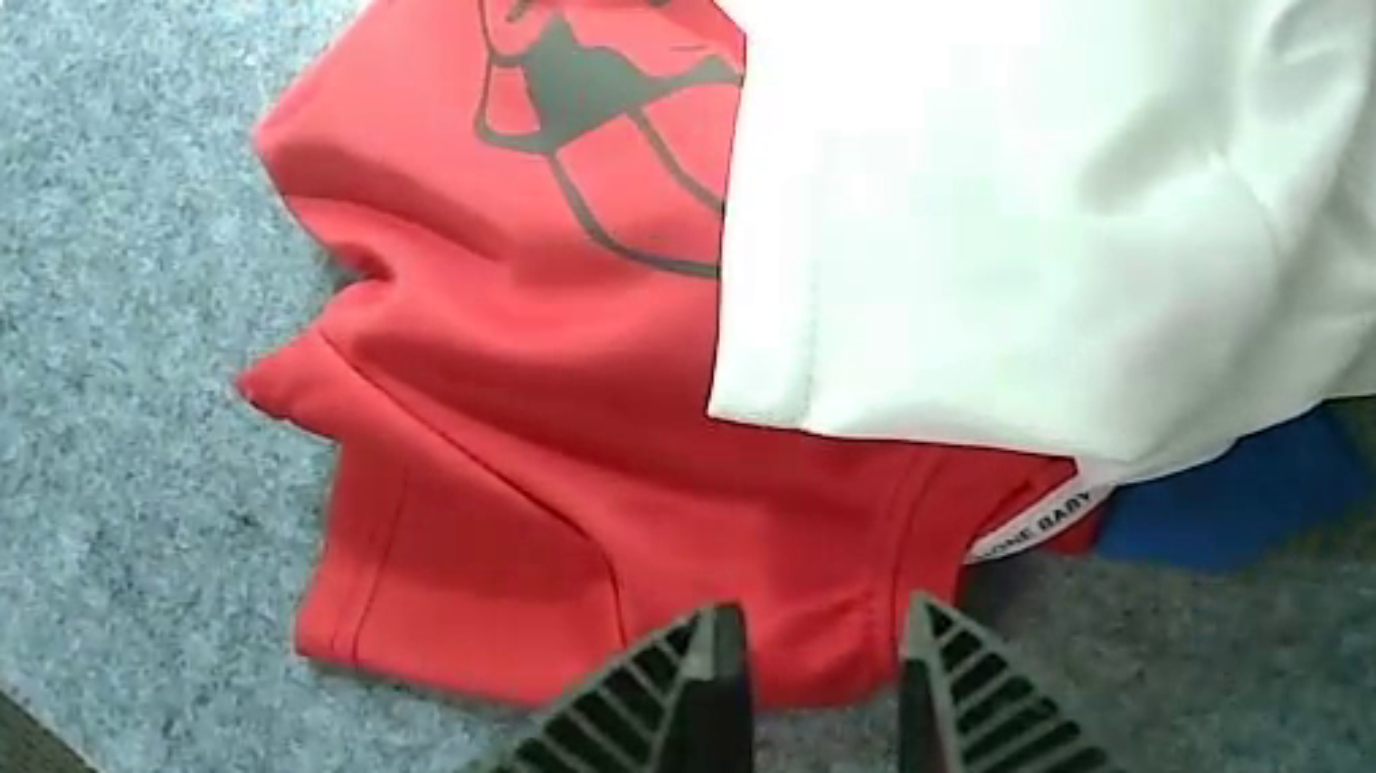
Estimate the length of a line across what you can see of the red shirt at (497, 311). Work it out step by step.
True size ≈ 18.2 cm
Opposite edges: (313, 68), (794, 704)
Apparent size = sqrt((794 - 313)^2 + (704 - 68)^2) = 797 px
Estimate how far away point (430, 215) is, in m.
0.260
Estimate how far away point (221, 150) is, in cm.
33.3
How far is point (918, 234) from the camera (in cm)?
20.3
